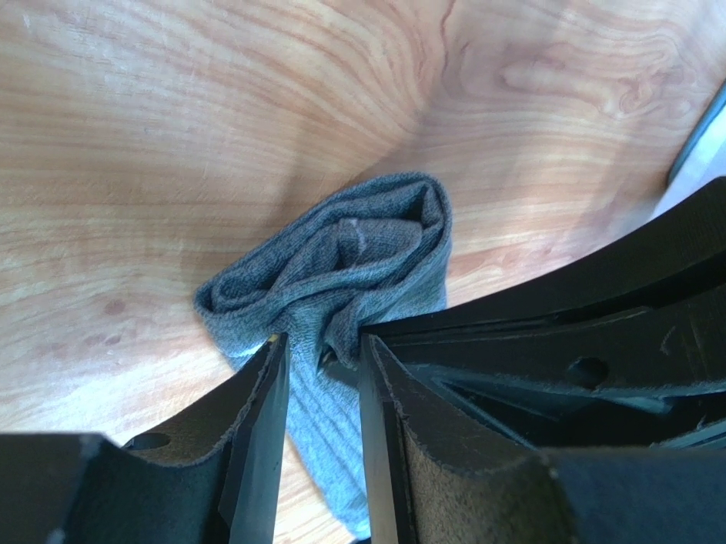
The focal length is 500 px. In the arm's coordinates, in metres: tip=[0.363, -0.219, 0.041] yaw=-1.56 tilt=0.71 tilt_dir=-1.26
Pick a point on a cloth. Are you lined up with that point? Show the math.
Cloth: pixel (345, 274)
Going straight down, the gripper lands at: (305, 328)
Error right in the picture ≈ 0.013 m
Error up in the picture ≈ 0.017 m
Picture right, in the arm's axes = (cos(yaw), sin(yaw)) = (cos(-1.56), sin(-1.56)) = (0.011, -1.000)
Picture up, in the arm's axes = (-sin(yaw), cos(yaw)) = (1.000, 0.011)
Move = error right · picture right + error up · picture up = 0.013 · (0.011, -1.000) + 0.017 · (1.000, 0.011) = (0.017, -0.013) m
Goal = tip + move = (0.363, -0.219) + (0.017, -0.013) = (0.380, -0.232) m
Distance to move = √(0.017² + (-0.013)²) = 0.021 m
Lined up (within 0.02 m)? 0.021 ≥ 0.02, so no
